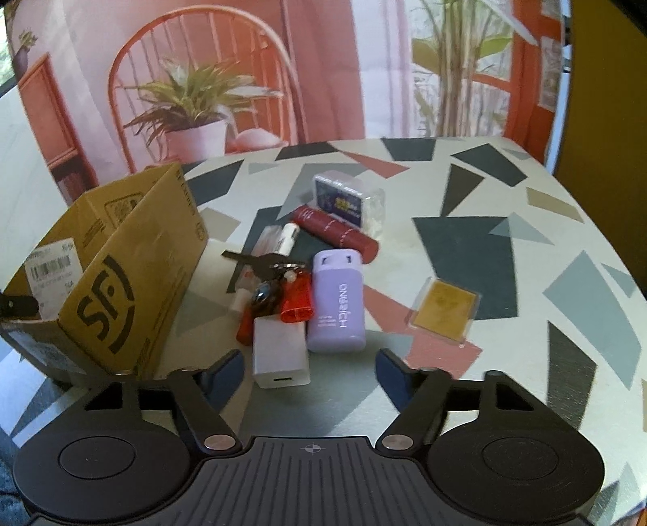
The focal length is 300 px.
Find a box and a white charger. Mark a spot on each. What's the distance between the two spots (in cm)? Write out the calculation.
Box: at (108, 276), depth ≈ 17.1 cm
White charger: at (279, 362), depth ≈ 19.3 cm
Difference across the image ≈ 12.7 cm
Depth difference = 19.3 - 17.1 = 2.2 cm
Straight-line distance = √(difference across the image² + depth difference²) = √(12.7² + 2.2²) = 12.9 cm
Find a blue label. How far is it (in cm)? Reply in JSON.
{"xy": [335, 201], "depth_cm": 29.4}
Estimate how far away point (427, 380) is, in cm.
8.3
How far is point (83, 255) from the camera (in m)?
0.288
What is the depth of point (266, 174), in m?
0.455
